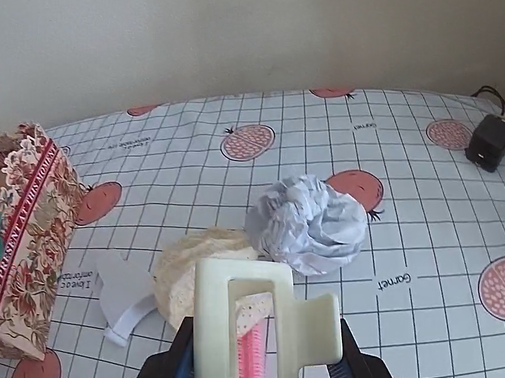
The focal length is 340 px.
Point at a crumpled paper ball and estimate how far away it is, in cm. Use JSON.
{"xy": [310, 224], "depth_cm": 24.7}
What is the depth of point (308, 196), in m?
0.24
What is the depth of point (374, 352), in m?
0.23
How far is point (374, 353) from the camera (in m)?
0.23
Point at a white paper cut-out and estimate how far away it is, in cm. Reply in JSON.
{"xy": [124, 290], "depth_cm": 26.8}
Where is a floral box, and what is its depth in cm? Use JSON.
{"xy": [20, 246], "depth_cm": 25.5}
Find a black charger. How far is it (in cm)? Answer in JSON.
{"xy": [490, 140], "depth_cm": 29.8}
